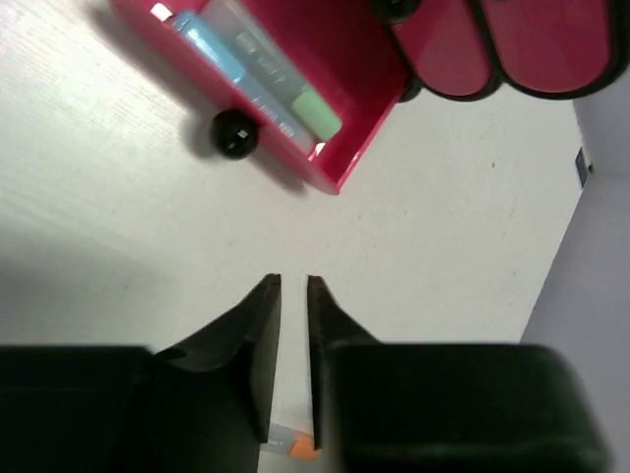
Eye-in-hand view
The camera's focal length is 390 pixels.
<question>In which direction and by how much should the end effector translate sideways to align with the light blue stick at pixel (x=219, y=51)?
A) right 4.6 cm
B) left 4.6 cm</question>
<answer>B)</answer>
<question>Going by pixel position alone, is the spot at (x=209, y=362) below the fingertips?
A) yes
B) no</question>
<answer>A)</answer>
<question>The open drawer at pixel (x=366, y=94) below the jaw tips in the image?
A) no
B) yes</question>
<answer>A)</answer>
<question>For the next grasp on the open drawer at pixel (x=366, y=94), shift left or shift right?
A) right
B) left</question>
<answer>A)</answer>
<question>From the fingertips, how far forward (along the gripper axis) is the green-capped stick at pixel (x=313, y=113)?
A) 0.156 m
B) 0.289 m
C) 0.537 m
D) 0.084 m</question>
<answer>A)</answer>
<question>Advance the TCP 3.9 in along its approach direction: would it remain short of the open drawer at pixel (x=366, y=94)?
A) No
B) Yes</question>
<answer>B)</answer>
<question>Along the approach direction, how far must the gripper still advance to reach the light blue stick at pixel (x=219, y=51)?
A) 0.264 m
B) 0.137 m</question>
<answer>B)</answer>
